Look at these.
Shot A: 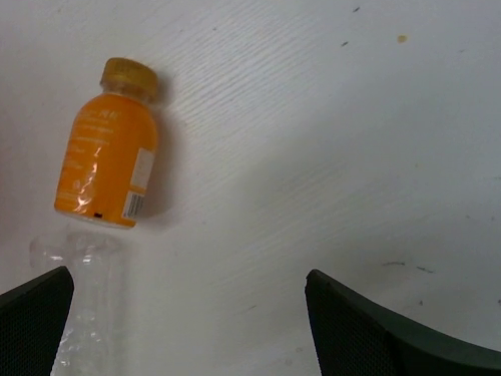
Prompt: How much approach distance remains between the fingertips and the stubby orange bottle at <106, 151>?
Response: 0.127 m ahead.

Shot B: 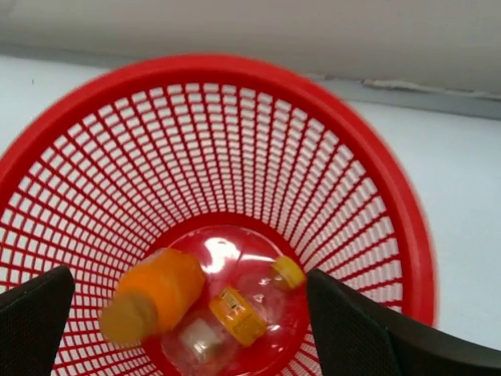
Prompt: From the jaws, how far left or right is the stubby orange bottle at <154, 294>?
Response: For the stubby orange bottle at <154, 294>: 0.032 m left.

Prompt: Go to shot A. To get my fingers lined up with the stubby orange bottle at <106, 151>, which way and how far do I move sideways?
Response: 0.061 m left to line up with the stubby orange bottle at <106, 151>.

